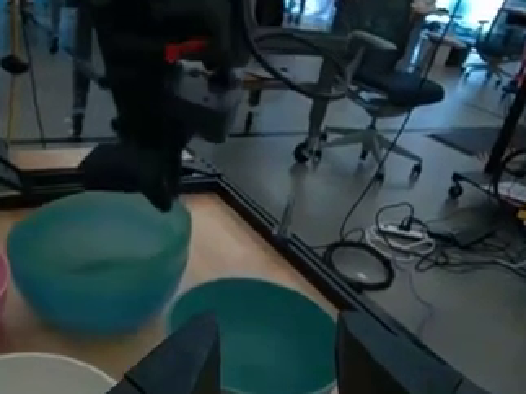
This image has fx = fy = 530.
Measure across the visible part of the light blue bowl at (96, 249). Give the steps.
Real size ≈ 15.3 cm
Edges: (10, 263), (186, 263)
Size in the image = 186 - 10 = 176 px
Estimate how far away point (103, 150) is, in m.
0.455
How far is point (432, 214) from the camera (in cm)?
274.8
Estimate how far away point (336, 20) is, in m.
2.824
